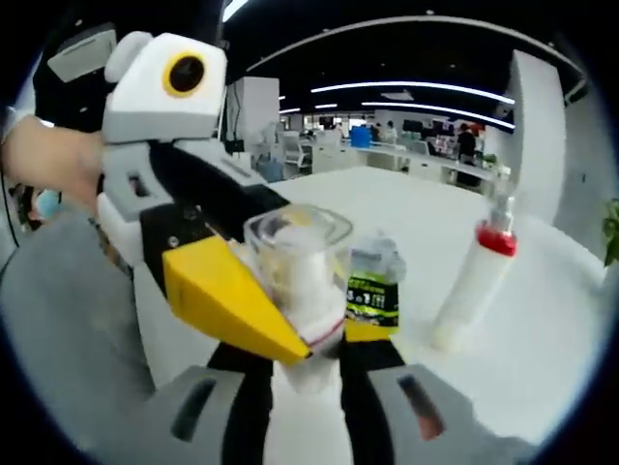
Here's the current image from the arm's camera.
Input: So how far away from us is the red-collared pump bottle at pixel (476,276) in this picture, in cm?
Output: Approx. 11.0 centimeters.
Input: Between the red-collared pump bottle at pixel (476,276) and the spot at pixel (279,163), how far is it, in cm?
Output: Approx. 371.2 centimeters.
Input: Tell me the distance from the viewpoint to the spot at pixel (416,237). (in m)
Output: Approx. 0.355 meters.
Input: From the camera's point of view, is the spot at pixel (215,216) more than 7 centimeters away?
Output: Yes.
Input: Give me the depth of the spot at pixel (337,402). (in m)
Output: Approx. 0.118 meters.
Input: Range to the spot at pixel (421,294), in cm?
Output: Approx. 22.4 centimeters.
